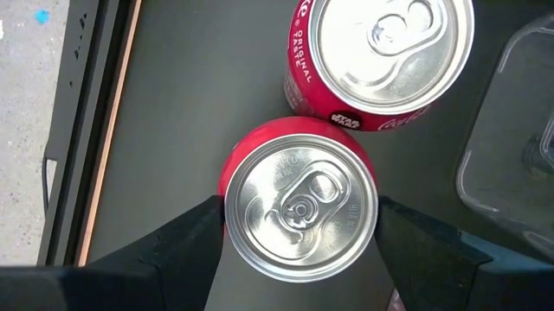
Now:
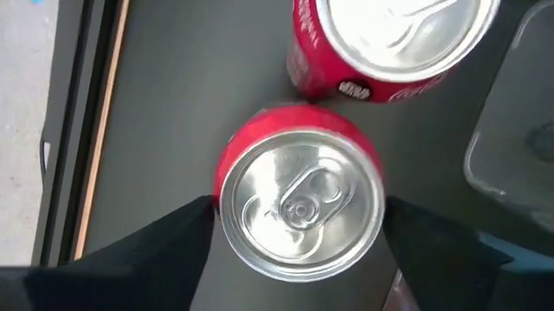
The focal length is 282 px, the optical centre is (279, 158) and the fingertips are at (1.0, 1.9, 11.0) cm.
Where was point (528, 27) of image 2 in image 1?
[513, 51]
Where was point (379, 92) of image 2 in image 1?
[368, 123]
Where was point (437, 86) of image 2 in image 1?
[422, 116]
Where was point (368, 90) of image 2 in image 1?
[358, 121]
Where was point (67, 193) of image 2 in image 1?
[72, 206]
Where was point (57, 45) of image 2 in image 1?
[63, 67]
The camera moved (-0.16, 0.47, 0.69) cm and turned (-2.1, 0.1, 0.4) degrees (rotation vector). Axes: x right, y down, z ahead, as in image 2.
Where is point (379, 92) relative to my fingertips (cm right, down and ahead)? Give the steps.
Same point in image 1: (368, 123)
Lens distortion: small
Corrected for the turn = (368, 123) rotated by (2.1, -0.1, -0.4) degrees = (368, 112)
Shift in y = 112 − 92 = 20 px
Pixels from centre = 112 − 158 = -46 px
Depth = (focal length × move down − pixels from centre × move ahead) / shift = (282 × 0.47 − (-46) × 0.69) / 20 = (132.54 − (-31.74)) / 20 = 164.28 / 20 = 8.2 cm
Right of the camera = (x − centre x) × depth / focal length = (379 − 279) × 8.2 / 282 = 2.9 cm
Down from the camera = (y − centre y) × depth / focal length = (92 − 158) × 8.2 / 282 = -1.9 cm
Offset = (right, down, depth) − fingertips = (2.9, -1.9, 8.2) − (1.0, 1.9, 11.0) = (1.9, -3.8, -2.8) cm
Between the fingers? no
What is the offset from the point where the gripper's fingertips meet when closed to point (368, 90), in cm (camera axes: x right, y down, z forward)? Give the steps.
Same point in image 1: (358, 121)
Lens distortion: small
Corrected for the turn = (358, 121) rotated by (2.1, -0.1, -0.4) degrees = (358, 110)
Shift in y = 110 − 90 = 20 px
Pixels from centre = 110 − 158 = -48 px
Depth = (focal length × move down − pixels from centre × move ahead) / shift = (282 × 0.47 − (-48) × 0.69) / 20 = (132.54 − (-33.12)) / 20 = 165.66 / 20 = 8.3 cm
Right of the camera = (x − centre x) × depth / focal length = (368 − 279) × 8.3 / 282 = 2.6 cm
Down from the camera = (y − centre y) × depth / focal length = (90 − 158) × 8.3 / 282 = -2.0 cm
Offset = (right, down, depth) − fingertips = (2.6, -2.0, 8.3) − (1.0, 1.9, 11.0) = (1.6, -3.9, -2.7) cm
Between the fingers? no
